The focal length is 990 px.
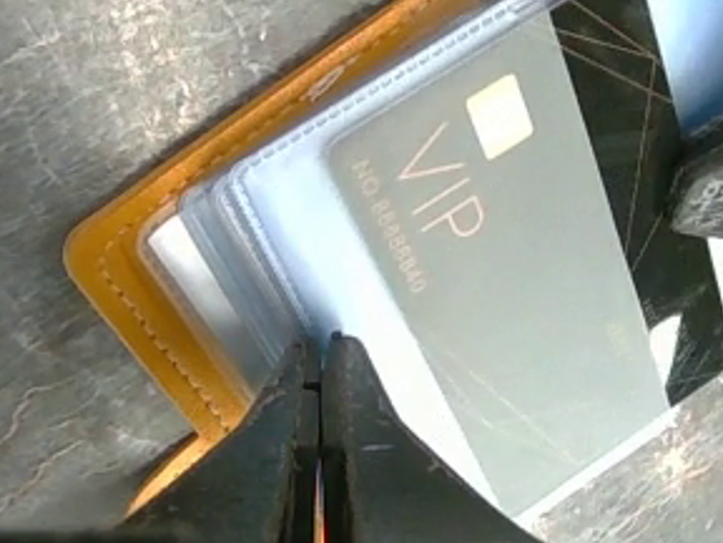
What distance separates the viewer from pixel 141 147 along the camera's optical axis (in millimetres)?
131

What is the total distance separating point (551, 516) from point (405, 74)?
111 millimetres

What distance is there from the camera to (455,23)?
0.458 ft

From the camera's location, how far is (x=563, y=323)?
0.537ft

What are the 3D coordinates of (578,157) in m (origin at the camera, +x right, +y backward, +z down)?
(0.033, -0.153, -0.018)

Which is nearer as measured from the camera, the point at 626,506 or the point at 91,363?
the point at 91,363

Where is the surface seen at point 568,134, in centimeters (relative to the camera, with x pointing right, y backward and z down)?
(3.1, -15.0, -2.1)

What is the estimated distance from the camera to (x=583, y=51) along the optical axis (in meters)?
0.146

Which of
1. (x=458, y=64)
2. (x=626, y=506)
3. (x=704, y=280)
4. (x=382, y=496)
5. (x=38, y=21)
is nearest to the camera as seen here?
(x=382, y=496)

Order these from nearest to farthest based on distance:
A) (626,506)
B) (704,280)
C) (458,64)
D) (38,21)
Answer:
(38,21), (458,64), (704,280), (626,506)

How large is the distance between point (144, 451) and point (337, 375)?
4.0 cm

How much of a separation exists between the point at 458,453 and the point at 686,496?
9.0cm

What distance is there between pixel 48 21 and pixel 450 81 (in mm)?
55

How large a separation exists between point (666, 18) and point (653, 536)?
0.127 meters

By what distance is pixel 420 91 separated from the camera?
0.137 metres

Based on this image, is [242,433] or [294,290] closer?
[242,433]

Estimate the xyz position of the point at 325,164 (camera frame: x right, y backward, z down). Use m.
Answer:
(-0.005, -0.136, -0.015)

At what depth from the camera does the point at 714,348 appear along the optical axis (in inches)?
7.21

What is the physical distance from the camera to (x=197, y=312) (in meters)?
0.140

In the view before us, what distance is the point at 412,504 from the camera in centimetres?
8.7

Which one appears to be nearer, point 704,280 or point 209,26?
point 209,26

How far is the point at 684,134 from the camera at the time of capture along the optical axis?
0.165 metres

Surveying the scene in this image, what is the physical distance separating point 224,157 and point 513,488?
0.080m
